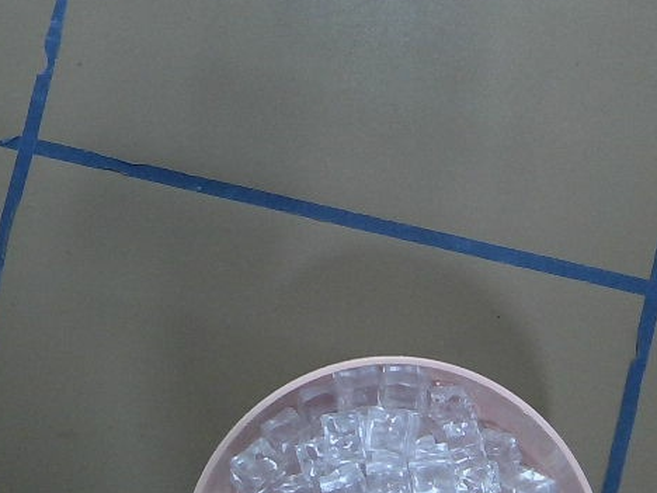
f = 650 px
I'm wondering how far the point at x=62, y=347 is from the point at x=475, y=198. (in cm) Just about 27.6 cm.
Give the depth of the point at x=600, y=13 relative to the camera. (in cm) It's 40.9 cm away.
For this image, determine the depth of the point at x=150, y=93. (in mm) I'd estimate 404 mm.
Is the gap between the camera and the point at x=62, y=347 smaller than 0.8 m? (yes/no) Yes.
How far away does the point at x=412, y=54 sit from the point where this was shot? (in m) It's 0.407 m away.
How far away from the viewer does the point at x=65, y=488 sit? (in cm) It's roughly 40.8 cm from the lens.
